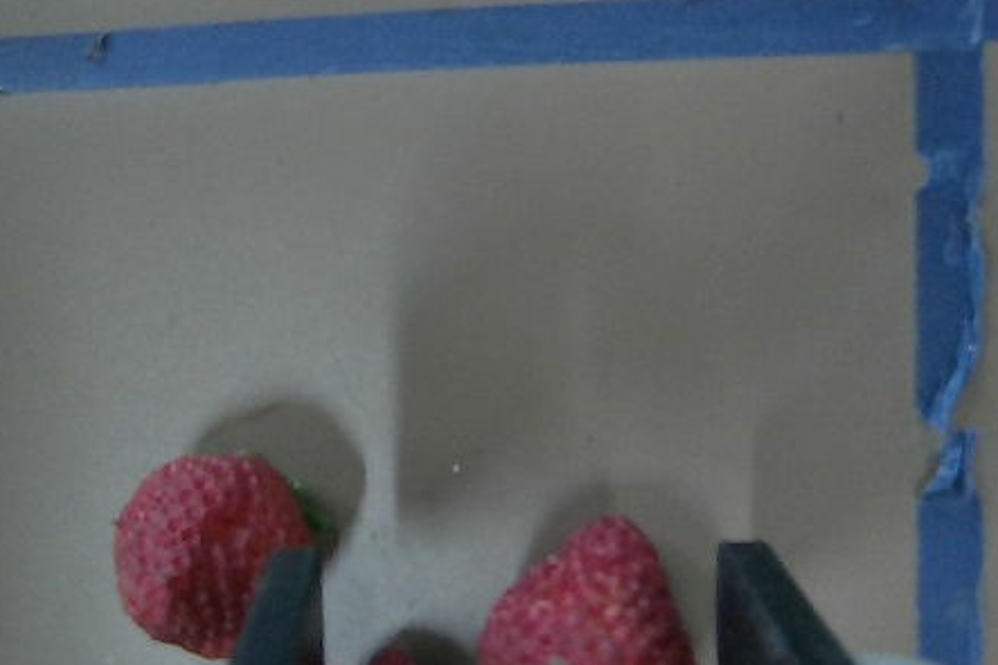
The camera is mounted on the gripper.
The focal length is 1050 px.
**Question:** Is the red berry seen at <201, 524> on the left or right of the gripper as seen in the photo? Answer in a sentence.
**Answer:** I'm going with left.

